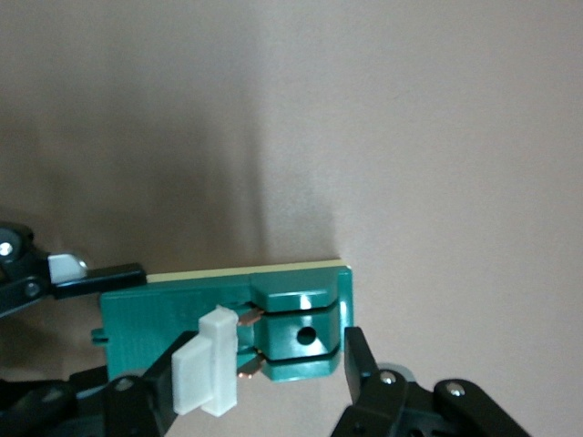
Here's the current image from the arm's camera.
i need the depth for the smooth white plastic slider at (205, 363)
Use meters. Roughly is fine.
about 0.13 m
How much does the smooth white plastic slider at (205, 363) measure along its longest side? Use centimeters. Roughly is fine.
about 4 cm
